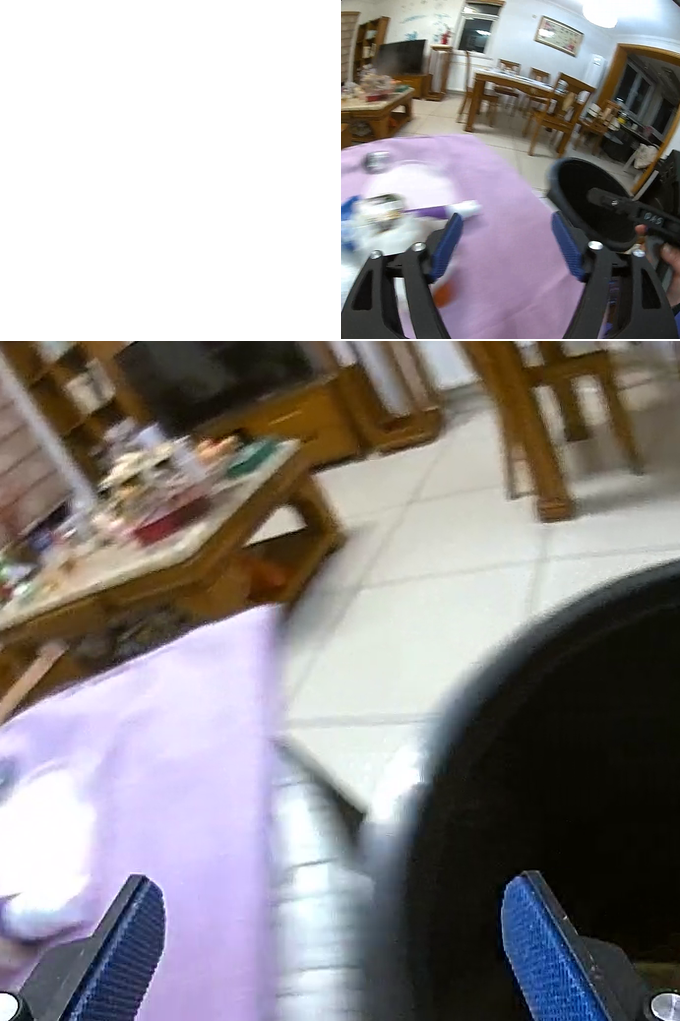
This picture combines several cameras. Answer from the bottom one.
Comparing the spot at pixel <379, 685> and the spot at pixel <2, 465>, the more distant object is the spot at pixel <2, 465>.
From the lens, the spot at pixel <46, 565> is about 2.4 m away.
The z-distance from the camera to the spot at pixel <410, 584> is 1.9 m.
